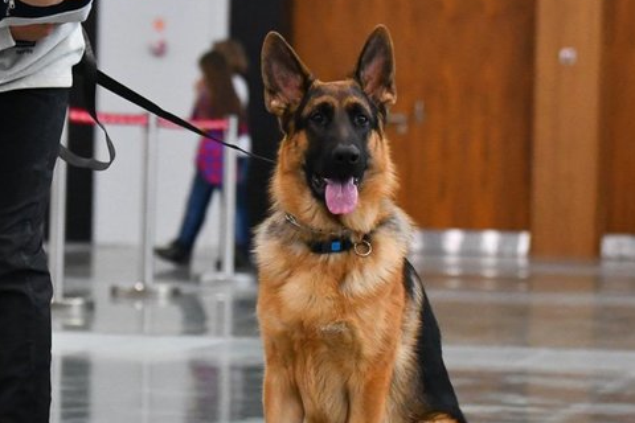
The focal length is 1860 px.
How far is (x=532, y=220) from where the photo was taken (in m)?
20.5

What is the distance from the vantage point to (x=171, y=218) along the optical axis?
66.8 ft

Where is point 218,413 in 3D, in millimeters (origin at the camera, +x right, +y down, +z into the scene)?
(-356, 728, 6710)

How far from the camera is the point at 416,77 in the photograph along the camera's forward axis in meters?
20.7

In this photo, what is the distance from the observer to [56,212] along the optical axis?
1160cm

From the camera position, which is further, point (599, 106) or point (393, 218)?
point (599, 106)

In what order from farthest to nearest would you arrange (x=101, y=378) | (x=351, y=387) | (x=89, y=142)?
1. (x=89, y=142)
2. (x=101, y=378)
3. (x=351, y=387)

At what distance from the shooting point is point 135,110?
822 inches

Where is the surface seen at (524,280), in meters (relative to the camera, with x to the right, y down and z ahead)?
(1.72, 0.58, 15.56)

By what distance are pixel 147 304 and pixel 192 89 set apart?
8507 mm

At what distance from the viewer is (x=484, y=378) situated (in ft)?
26.6

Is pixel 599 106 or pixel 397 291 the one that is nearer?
pixel 397 291

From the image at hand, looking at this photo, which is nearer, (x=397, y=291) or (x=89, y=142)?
(x=397, y=291)

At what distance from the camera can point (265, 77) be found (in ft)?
14.5

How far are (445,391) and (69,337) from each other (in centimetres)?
526

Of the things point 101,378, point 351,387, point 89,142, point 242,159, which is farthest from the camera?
point 89,142

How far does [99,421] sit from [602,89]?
48.1 ft

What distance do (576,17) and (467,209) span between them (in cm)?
241

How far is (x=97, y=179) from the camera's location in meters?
20.5

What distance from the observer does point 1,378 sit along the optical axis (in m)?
4.41

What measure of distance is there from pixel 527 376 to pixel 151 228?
4.87 meters

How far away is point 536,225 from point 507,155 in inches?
33.5

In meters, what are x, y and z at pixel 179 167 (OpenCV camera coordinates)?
(-1.50, -0.48, 20.17)
